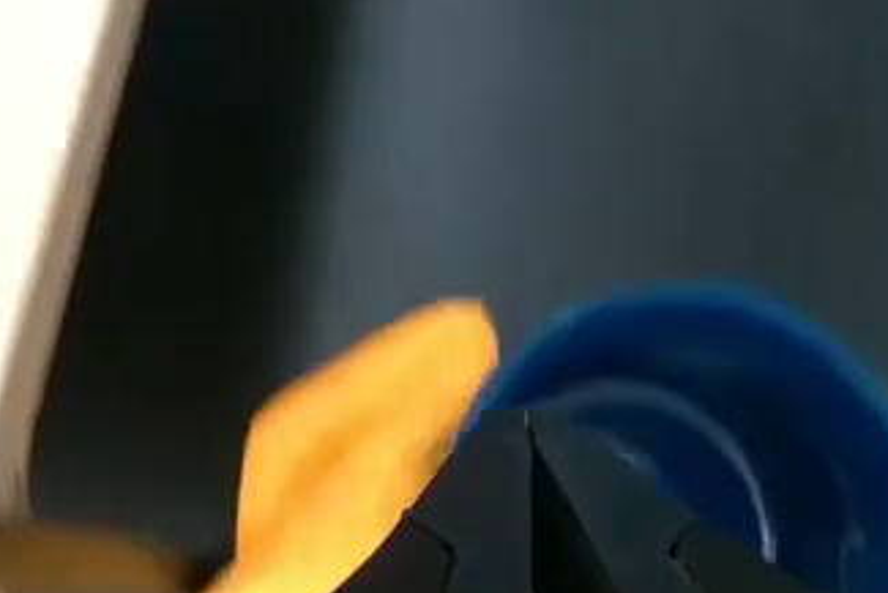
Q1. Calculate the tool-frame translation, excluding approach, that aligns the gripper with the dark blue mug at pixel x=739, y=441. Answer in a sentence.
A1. The alignment correction needed for the dark blue mug at pixel x=739, y=441 in the gripper's own frame is 6.9 centimetres to the right and 6.2 centimetres down.

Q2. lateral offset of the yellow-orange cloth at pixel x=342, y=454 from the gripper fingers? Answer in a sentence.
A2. I need to move sideways to line up with the yellow-orange cloth at pixel x=342, y=454, and the move is 3.8 centimetres to the left.

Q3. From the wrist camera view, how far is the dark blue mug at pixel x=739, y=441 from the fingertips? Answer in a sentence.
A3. The separation between the fingertips and the dark blue mug at pixel x=739, y=441 measures 14.7 centimetres.

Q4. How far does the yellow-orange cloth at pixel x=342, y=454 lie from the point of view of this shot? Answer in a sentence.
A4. In camera coordinates, the yellow-orange cloth at pixel x=342, y=454 has a depth of 24.4 centimetres.

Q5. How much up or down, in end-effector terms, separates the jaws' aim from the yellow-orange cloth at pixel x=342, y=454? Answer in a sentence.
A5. In the tool frame, the up-or-down offset from the tool line to the yellow-orange cloth at pixel x=342, y=454 is 6.9 centimetres down.

